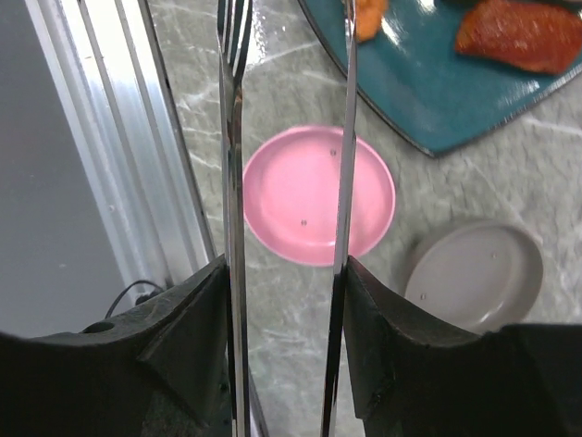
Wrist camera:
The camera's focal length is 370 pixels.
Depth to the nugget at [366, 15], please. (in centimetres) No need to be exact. 22 centimetres.
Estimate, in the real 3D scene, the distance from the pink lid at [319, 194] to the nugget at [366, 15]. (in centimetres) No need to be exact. 13 centimetres.
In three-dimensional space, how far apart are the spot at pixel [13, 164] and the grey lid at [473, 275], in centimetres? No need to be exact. 41 centimetres.
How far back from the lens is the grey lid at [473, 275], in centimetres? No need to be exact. 29 centimetres.
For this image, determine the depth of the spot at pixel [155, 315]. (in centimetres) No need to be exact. 9 centimetres.
